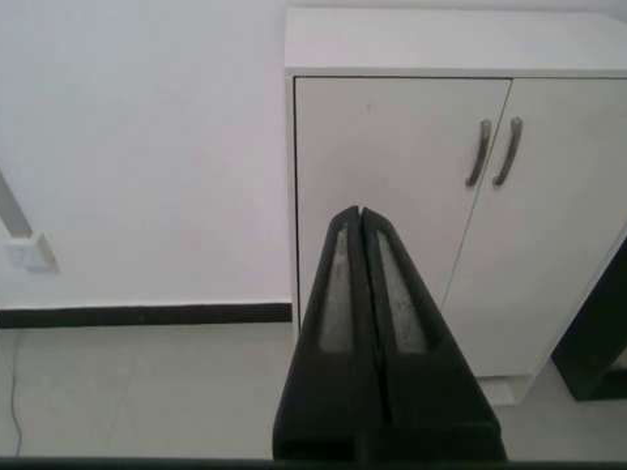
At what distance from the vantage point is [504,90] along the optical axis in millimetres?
448

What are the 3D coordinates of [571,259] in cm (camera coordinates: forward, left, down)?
(61.7, -38.2, 3.6)

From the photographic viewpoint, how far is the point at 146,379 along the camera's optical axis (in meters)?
0.95

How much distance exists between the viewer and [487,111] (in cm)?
46.1

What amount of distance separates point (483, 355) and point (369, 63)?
1.931ft

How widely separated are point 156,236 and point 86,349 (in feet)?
1.15

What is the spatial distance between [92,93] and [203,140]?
0.18 metres

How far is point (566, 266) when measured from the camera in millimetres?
627

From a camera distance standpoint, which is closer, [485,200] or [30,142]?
[485,200]

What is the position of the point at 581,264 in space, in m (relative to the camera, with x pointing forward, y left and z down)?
(0.624, -0.402, 0.044)

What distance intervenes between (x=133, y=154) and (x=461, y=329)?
2.120 feet

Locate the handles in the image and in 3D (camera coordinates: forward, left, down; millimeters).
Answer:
(510, 153), at (491, -229, -95)

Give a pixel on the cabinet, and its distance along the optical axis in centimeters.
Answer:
(405,170), 50.1 centimeters

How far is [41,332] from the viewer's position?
102.0 centimetres

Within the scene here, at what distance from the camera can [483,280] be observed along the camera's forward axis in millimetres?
639

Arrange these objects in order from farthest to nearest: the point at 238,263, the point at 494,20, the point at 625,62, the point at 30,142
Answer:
the point at 238,263
the point at 30,142
the point at 494,20
the point at 625,62

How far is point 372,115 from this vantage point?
45.3cm

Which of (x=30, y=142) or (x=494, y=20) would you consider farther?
(x=30, y=142)

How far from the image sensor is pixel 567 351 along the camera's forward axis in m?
0.92
